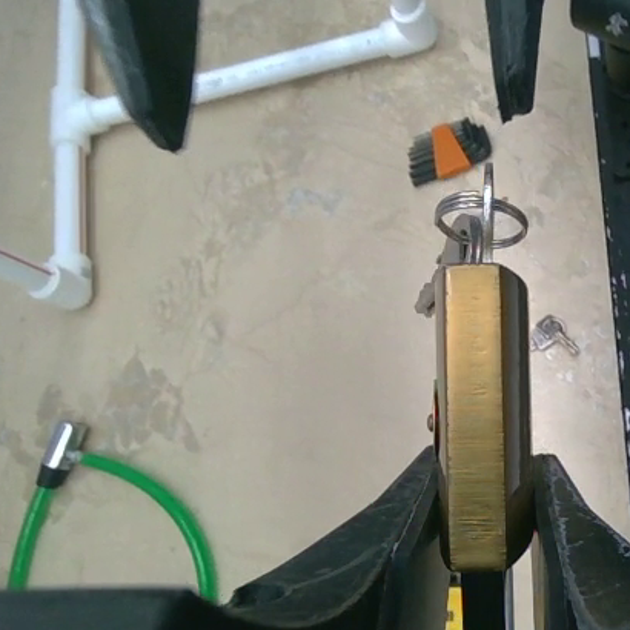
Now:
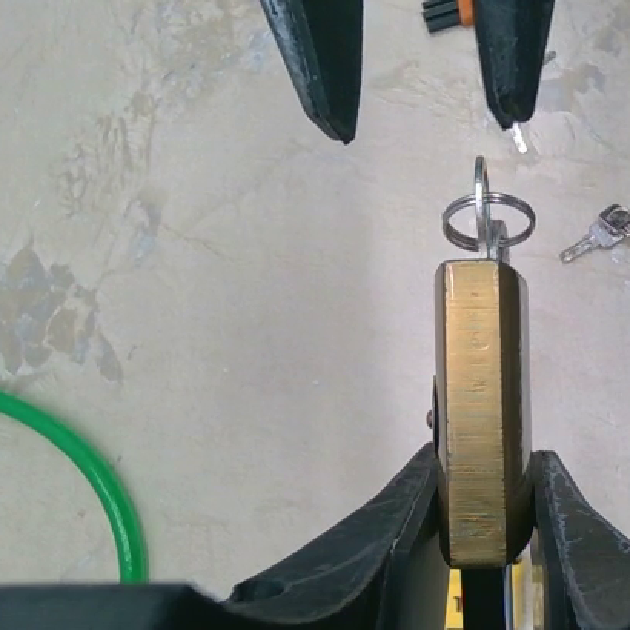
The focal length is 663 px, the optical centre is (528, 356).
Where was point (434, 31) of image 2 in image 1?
[418, 185]
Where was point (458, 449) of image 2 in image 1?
moved
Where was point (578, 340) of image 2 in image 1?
hidden
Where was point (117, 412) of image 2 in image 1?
[196, 476]
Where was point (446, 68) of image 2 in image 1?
[427, 213]
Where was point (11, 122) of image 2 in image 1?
[123, 264]
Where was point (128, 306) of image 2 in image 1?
[203, 398]
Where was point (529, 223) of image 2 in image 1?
hidden
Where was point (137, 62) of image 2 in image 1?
[208, 216]
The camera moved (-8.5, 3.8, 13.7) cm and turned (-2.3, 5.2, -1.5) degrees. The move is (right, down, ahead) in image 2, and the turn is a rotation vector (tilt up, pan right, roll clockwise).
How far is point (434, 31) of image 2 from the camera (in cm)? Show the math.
Match in image 1: (418, 185)
Lens distortion: small
Without the rotation = (418, 185) rotated by (2.3, -5.2, 1.5) degrees = (358, 149)
Disparity in y = 149 − 31 = 118 px
Pixels from centre = 149 − 356 = -207 px
Depth = (focal length × move down − pixels from centre × move ahead) / disparity = (663 × 3.8 − (-207) × 13.7) / 118 = (2519.4 − (-2835.9)) / 118 = 5355.3 / 118 = 45.4 cm
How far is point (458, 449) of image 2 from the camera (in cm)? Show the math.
Match in image 1: it moved, so can't triangulate
Depth by eye ≈ 9.7 cm
